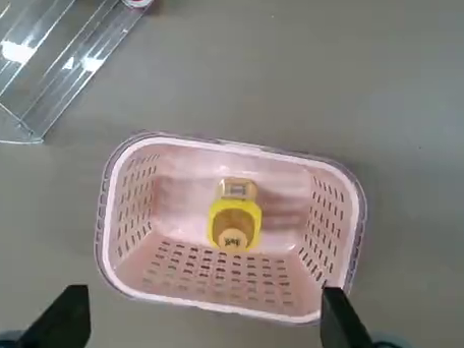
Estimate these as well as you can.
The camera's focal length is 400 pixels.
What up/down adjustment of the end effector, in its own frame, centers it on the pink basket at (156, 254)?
Down 5.1 in

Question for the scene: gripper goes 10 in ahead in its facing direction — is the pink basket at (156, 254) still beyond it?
Yes

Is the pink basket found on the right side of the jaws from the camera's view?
No

